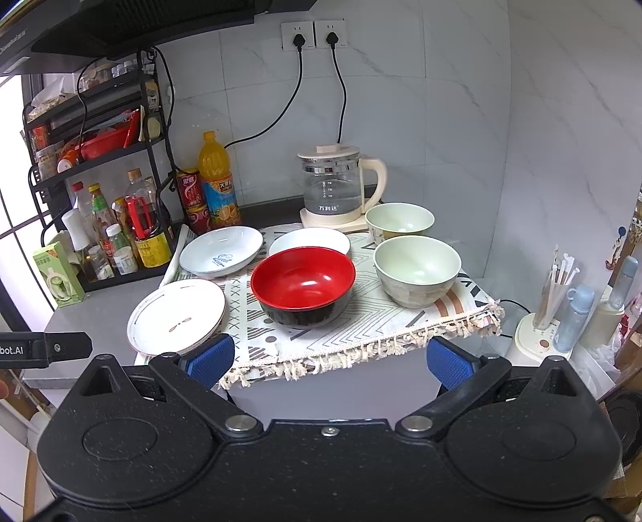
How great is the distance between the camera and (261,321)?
0.493 meters

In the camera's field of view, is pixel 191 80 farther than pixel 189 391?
Yes

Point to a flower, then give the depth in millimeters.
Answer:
(176, 317), 500 millimeters

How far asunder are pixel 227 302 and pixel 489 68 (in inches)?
42.62

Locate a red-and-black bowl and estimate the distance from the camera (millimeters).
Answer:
(304, 285), 528 millimeters

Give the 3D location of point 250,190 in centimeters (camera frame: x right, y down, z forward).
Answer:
(-22.8, -20.8, 81.3)

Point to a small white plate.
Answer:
[309,239]

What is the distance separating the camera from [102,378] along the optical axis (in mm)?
68

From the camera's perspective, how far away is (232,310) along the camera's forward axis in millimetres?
516

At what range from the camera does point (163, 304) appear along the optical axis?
0.521m

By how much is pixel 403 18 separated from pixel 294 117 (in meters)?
0.457

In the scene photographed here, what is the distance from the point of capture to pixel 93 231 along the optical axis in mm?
602

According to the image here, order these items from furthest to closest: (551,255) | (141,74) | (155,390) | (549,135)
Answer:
(551,255)
(549,135)
(141,74)
(155,390)

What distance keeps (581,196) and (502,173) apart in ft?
1.271

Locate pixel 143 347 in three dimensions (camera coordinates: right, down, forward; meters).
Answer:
(-0.317, 0.143, 0.419)

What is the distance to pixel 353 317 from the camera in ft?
1.611

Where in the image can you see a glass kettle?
(335, 188)

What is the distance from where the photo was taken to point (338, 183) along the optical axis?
0.666 m

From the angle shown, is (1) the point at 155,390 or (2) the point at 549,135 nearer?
(1) the point at 155,390

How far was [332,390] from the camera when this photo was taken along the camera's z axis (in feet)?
1.809

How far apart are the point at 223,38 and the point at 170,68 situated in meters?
0.156
